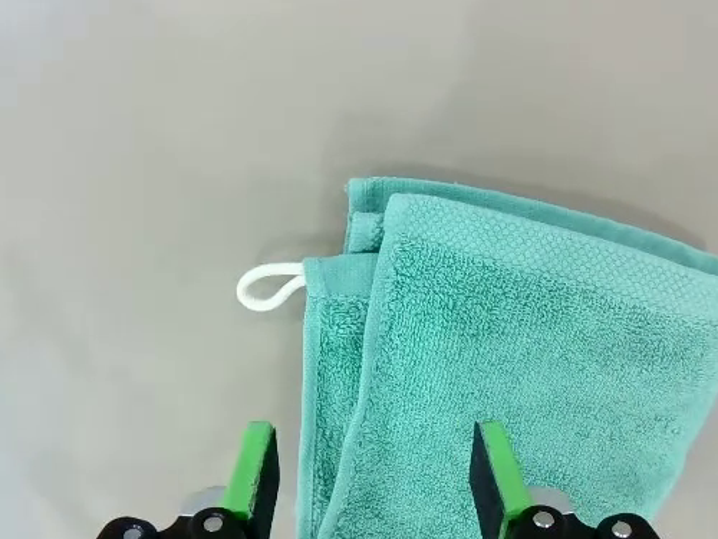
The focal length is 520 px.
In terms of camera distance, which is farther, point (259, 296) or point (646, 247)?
point (259, 296)

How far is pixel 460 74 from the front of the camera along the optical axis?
194 millimetres

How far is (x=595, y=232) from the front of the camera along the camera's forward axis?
18.5cm

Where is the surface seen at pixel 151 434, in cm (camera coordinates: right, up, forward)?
(-11.7, -9.1, 26.7)

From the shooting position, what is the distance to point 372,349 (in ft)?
0.639

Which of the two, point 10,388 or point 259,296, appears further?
point 10,388

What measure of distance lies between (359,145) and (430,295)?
6.8cm

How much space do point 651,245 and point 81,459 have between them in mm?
335

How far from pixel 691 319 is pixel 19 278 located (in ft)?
1.100

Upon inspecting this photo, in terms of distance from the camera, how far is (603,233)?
0.185 meters

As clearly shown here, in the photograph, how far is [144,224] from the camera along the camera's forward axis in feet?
0.771

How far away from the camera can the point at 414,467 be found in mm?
203

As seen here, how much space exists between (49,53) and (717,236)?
33.1 cm

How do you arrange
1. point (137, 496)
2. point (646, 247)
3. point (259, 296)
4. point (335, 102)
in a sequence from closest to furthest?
point (646, 247), point (335, 102), point (259, 296), point (137, 496)

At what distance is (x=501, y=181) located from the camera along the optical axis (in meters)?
0.201

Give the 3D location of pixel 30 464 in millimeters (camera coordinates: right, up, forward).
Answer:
(-233, -135, 300)

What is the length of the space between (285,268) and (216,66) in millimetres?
93

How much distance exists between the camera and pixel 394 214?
0.595ft

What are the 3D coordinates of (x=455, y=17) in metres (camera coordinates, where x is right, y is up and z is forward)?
(0.038, 0.100, 0.188)

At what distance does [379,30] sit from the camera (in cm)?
19.5

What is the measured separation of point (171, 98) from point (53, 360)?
0.169m

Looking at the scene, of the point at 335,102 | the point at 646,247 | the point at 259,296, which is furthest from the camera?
the point at 259,296
